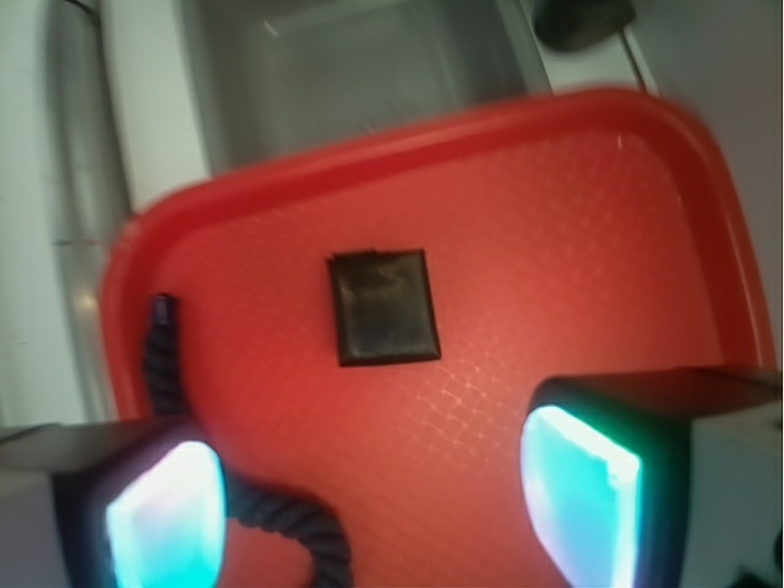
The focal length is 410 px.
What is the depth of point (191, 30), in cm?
21.6
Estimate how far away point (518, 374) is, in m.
0.187
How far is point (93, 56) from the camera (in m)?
0.214
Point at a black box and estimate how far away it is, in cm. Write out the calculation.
Pixel: (384, 305)
Edges: (378, 253), (390, 364)
Size in the image = √((390 - 378)² + (364 - 253)²) = 112 px
Actual size ≈ 4.8 cm
Depth = focal length × actual size / size in the image = 410 × 4.8 / 112 = 17.6 cm
